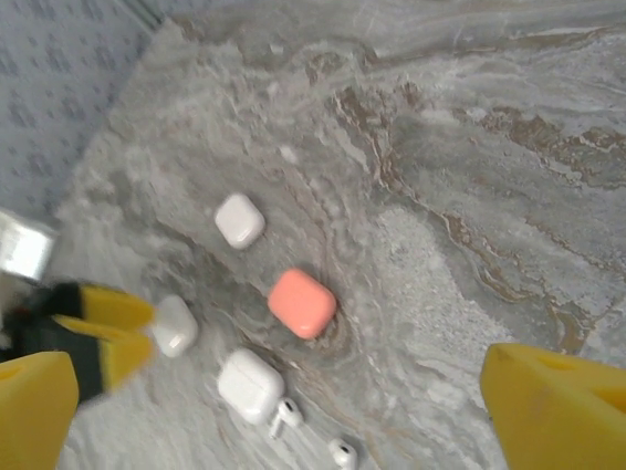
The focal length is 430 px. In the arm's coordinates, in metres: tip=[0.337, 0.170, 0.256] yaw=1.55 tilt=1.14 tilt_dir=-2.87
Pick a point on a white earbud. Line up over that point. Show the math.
White earbud: pixel (288, 415)
Going straight down, the gripper lands at: (487, 451)
Gap right in the picture ~ -0.133 m
Gap up in the picture ~ 0.032 m
Picture right, in the arm's axes = (cos(yaw), sin(yaw)) = (cos(1.55), sin(1.55)) = (0.021, 1.000)
Picture up, in the arm's axes = (-sin(yaw), cos(yaw)) = (-1.000, 0.021)
Move = gap right * picture right + gap up * picture up = -0.133 * (0.021, 1.000) + 0.032 * (-1.000, 0.021) = (-0.035, -0.132) m
New position = tip + move = (0.337, 0.170) + (-0.035, -0.132) = (0.302, 0.038) m
Distance to move = sqrt((-0.035)**2 + (-0.132)**2) = 0.137 m
Lined up already (within 0.02 m)? 0.137 >= 0.02, so no
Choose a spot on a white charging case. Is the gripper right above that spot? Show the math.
White charging case: pixel (251, 386)
Going straight down, the gripper lands at: (487, 451)
Gap right in the picture ~ -0.159 m
Gap up in the picture ~ 0.054 m
Picture right, in the arm's axes = (cos(yaw), sin(yaw)) = (cos(1.55), sin(1.55)) = (0.021, 1.000)
Picture up, in the arm's axes = (-sin(yaw), cos(yaw)) = (-1.000, 0.021)
Move = gap right * picture right + gap up * picture up = -0.159 * (0.021, 1.000) + 0.054 * (-1.000, 0.021) = (-0.057, -0.158) m
New position = tip + move = (0.337, 0.170) + (-0.057, -0.158) = (0.280, 0.012) m
Distance to move = sqrt((-0.057)**2 + (-0.158)**2) = 0.168 m
Lined up (within 0.02 m)? 0.168 >= 0.02, so no
